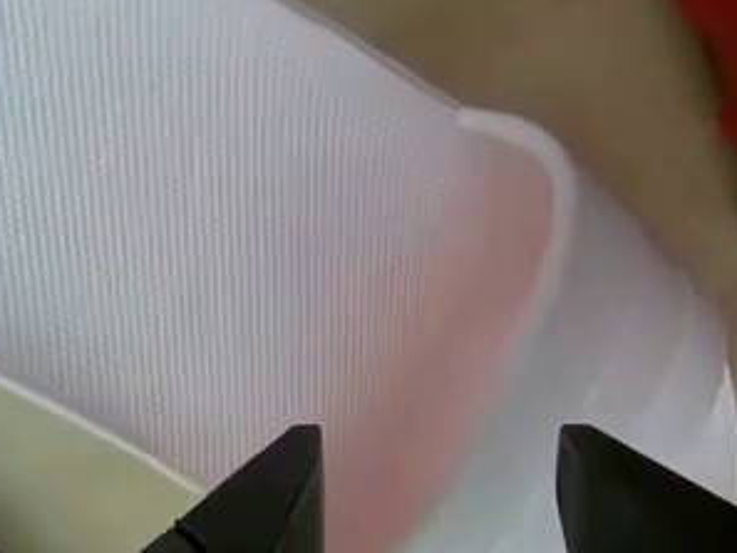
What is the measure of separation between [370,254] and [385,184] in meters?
0.016

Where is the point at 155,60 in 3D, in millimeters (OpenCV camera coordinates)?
(-41, -42, 157)

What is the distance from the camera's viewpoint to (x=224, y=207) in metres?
0.170

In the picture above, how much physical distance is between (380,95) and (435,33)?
1.9 centimetres

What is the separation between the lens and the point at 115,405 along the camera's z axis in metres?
0.169

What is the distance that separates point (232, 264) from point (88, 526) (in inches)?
2.82

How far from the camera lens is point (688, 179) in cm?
21.0

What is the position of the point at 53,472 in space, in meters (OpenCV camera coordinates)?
(-0.071, 0.044, 0.178)

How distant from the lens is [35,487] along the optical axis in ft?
0.585

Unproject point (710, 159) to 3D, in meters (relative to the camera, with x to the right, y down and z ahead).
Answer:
(0.089, -0.030, 0.210)

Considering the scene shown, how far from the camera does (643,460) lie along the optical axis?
0.305ft

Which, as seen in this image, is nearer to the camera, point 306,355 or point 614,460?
point 614,460

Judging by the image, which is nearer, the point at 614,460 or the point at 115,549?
the point at 614,460

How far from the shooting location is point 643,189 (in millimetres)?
206

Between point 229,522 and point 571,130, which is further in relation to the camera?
point 571,130

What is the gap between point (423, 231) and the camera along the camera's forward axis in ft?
0.608

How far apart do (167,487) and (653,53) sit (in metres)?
0.156

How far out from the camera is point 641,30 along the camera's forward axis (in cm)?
19.3

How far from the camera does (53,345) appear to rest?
0.163 metres

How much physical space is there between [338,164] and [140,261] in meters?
0.047
